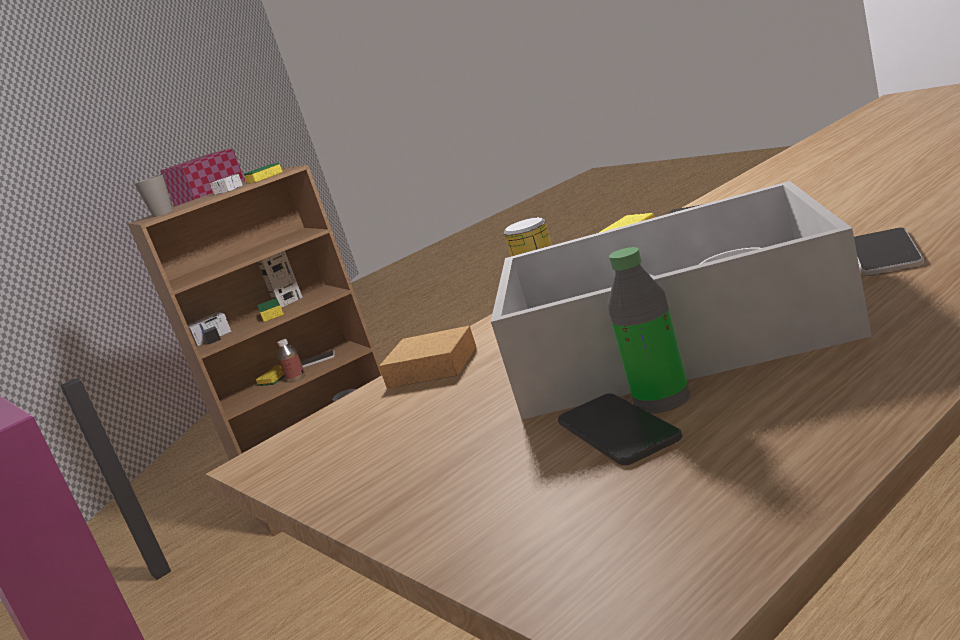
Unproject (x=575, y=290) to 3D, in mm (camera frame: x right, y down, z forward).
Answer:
(129, -40, 1196)

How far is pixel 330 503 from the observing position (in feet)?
3.07

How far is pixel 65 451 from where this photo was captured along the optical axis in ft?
11.32

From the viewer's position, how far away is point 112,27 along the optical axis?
167.59 inches

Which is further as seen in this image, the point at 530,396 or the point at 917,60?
the point at 917,60

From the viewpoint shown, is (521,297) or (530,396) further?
(521,297)

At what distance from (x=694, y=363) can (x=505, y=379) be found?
10.27 inches

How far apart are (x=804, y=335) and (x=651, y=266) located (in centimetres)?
28.4

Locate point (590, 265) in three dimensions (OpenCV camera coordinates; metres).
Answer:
(0.147, -0.073, 1.182)

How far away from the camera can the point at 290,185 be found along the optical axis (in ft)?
9.86

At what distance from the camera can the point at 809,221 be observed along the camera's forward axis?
3.370ft

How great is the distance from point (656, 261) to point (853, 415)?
428 millimetres

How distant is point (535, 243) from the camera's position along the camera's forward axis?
133.5cm

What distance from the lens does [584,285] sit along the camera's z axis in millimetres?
1192

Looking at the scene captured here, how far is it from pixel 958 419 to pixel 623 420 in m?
0.30

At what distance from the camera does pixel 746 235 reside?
1.15m

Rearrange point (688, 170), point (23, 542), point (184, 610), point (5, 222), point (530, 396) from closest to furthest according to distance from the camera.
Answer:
point (530, 396), point (23, 542), point (184, 610), point (5, 222), point (688, 170)

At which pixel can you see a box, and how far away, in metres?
(428, 357), 1.183 metres
